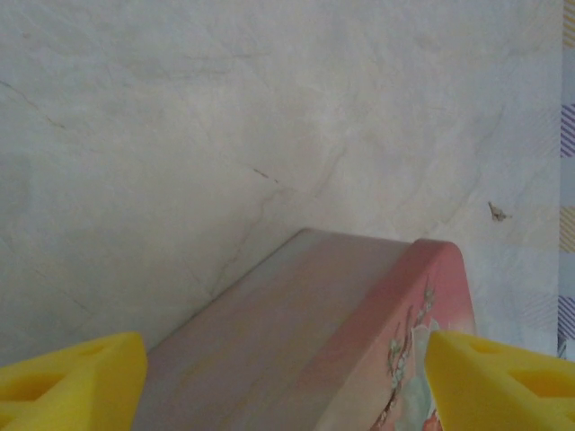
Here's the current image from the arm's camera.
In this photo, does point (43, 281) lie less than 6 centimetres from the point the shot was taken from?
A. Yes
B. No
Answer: B
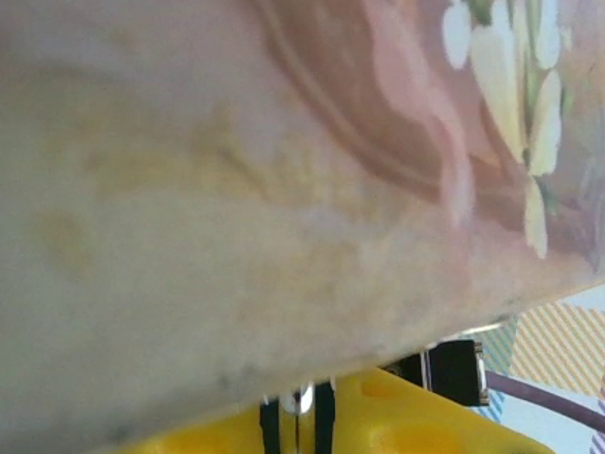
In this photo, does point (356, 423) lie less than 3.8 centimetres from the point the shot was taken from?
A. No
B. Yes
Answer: A
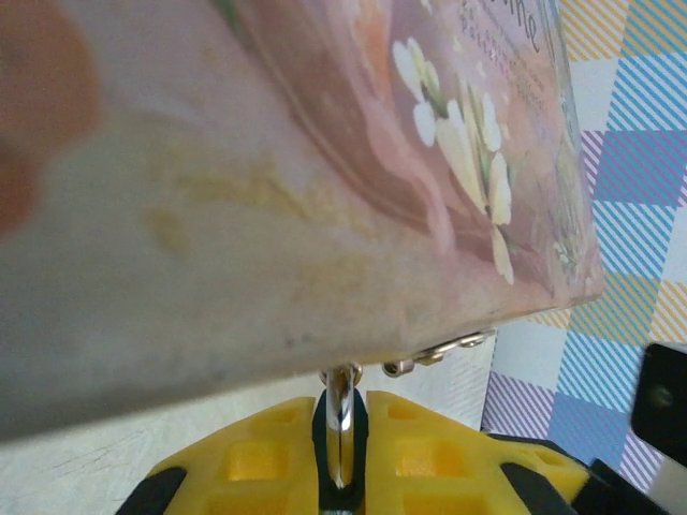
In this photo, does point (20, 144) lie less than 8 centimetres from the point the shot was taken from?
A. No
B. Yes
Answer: B
